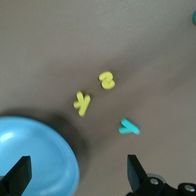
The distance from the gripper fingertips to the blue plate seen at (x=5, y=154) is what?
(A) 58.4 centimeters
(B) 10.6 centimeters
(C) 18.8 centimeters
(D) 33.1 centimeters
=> (C) 18.8 centimeters
